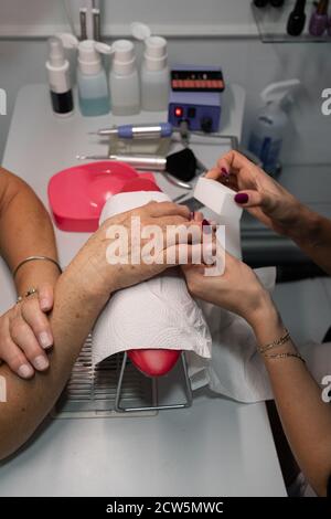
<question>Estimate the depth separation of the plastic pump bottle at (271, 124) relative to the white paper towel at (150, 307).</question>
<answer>0.58 metres</answer>
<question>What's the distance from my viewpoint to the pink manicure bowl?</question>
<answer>1.12 metres</answer>
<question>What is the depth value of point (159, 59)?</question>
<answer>1.24 metres</answer>
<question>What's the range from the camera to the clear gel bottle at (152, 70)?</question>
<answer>1.25 metres</answer>
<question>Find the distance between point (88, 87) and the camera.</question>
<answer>1.26 metres</answer>
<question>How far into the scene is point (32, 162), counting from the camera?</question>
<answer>1.20 metres</answer>
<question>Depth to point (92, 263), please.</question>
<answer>0.90 metres</answer>
